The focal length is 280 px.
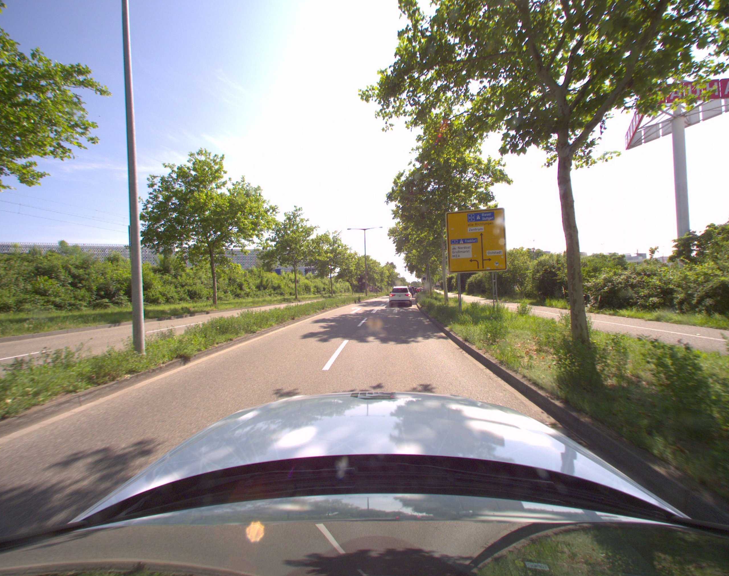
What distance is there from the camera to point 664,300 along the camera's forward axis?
36.2ft

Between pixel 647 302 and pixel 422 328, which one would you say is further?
pixel 647 302

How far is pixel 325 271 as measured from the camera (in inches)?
2013

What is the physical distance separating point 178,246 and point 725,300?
27.7 metres

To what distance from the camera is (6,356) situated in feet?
23.2

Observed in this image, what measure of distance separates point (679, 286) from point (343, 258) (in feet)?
142

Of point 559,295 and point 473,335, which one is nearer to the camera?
point 473,335

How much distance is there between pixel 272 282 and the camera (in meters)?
58.2

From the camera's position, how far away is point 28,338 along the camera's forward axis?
9.54m

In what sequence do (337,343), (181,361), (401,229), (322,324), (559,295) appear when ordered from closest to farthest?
(181,361)
(337,343)
(322,324)
(559,295)
(401,229)

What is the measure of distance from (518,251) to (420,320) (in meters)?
17.3

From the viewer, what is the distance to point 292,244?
3382 centimetres

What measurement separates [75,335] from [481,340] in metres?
14.1

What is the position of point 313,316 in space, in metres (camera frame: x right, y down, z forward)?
(-2.77, 1.54, 14.97)

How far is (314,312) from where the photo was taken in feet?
52.1

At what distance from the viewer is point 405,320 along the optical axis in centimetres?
1293

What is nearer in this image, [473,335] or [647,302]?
[473,335]

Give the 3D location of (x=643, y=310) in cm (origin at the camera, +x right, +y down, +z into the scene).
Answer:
(1169, 92, 1130)

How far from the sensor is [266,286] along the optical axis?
52630 mm

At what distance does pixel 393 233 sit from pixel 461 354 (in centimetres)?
3005

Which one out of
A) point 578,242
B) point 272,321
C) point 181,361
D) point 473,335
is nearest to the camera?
point 578,242

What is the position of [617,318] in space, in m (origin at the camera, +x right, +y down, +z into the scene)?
(10.30, 1.21, 11.03)

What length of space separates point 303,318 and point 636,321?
13512 mm
